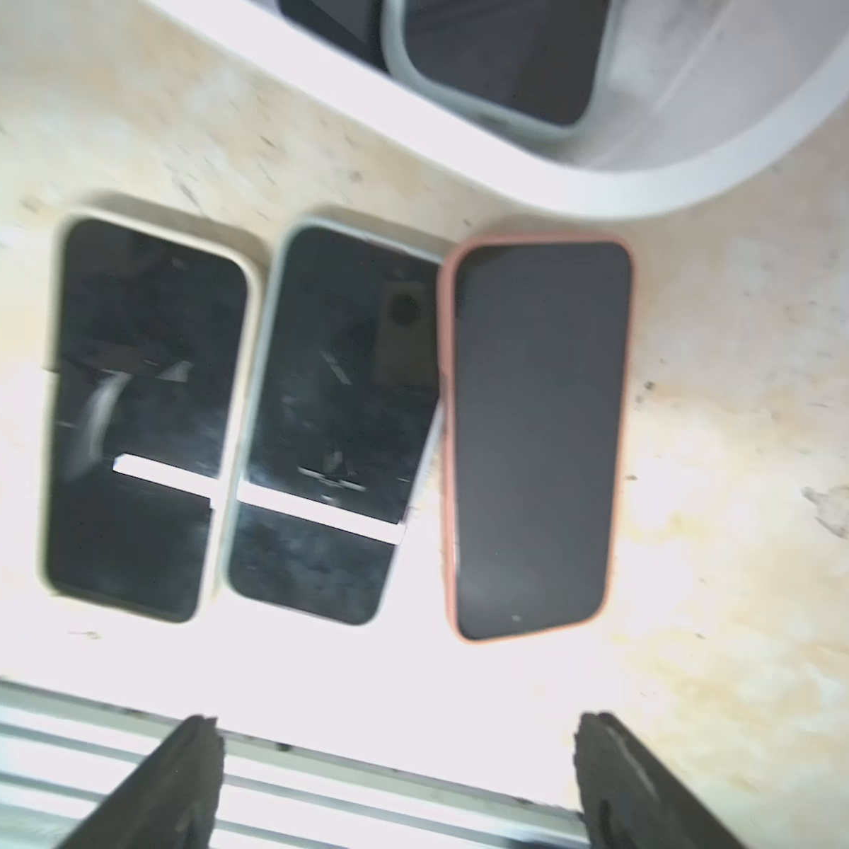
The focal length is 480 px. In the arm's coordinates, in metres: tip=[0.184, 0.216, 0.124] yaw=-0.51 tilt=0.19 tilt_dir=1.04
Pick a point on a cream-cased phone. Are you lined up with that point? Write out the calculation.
Cream-cased phone: pixel (149, 419)
Spot straight below the gripper: (403, 502)
Offset right in the image ≈ -0.101 m
Offset up in the image ≈ 0.033 m
Image right, in the arm's axes = (cos(yaw), sin(yaw)) = (cos(-0.51), sin(-0.51)) = (0.873, -0.488)
Image up, in the arm's axes = (-sin(yaw), cos(yaw)) = (0.488, 0.873)
Move = offset right × image right + offset up × image up = -0.101 × (0.873, -0.488) + 0.033 × (0.488, 0.873) = (-0.072, 0.078) m
Target = tip + move = (0.184, 0.216) + (-0.072, 0.078) = (0.112, 0.294) m
Length of the move = √((-0.072)² + 0.078²) = 0.106 m
Lined up (within 0.02 m)? 0.106 ≥ 0.02, so no
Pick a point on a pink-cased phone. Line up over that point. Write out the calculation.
Pink-cased phone: pixel (538, 433)
Spot straight below the gripper: (403, 502)
Offset right in the image ≈ 0.054 m
Offset up in the image ≈ 0.028 m
Image right, in the arm's axes = (cos(yaw), sin(yaw)) = (cos(-0.51), sin(-0.51)) = (0.873, -0.488)
Image up, in the arm's axes = (-sin(yaw), cos(yaw)) = (0.488, 0.873)
Move = offset right × image right + offset up × image up = 0.054 × (0.873, -0.488) + 0.028 × (0.488, 0.873) = (0.061, -0.002) m
Target = tip + move = (0.184, 0.216) + (0.061, -0.002) = (0.245, 0.214) m
Length of the move = √(0.061² + (-0.002)²) = 0.061 m
Already lined up (within 0.02 m)? 0.061 ≥ 0.02, so no
